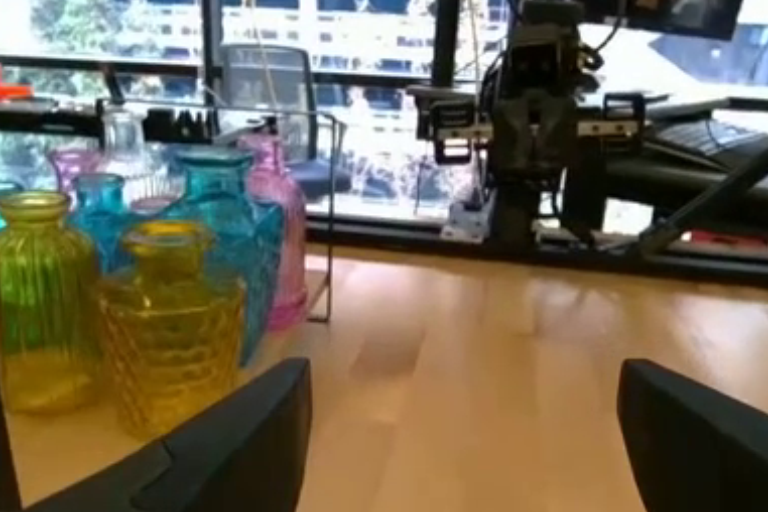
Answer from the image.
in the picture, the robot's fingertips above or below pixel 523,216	below
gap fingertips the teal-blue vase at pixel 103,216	33.0 cm
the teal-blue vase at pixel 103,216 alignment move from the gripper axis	left: 18.5 cm / down: 4.4 cm
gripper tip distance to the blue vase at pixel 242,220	28.5 cm
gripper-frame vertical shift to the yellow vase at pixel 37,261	down: 4.9 cm
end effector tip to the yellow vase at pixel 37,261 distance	28.5 cm
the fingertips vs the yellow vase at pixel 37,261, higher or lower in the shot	lower
